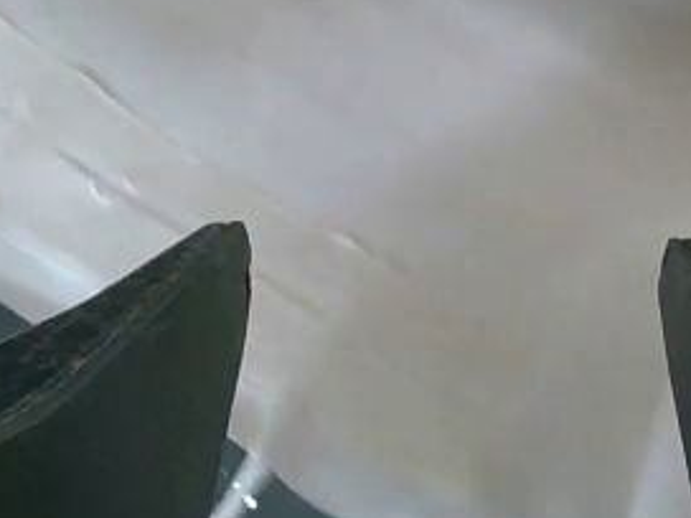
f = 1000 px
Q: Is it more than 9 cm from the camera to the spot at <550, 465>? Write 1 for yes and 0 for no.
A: 1
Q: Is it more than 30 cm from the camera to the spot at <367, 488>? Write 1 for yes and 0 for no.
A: 0
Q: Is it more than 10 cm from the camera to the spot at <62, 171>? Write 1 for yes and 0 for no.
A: 1
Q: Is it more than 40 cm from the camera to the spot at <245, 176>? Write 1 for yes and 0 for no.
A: 0
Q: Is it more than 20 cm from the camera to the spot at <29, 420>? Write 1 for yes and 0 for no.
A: 0
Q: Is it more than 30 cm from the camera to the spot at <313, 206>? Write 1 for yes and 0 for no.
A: 0
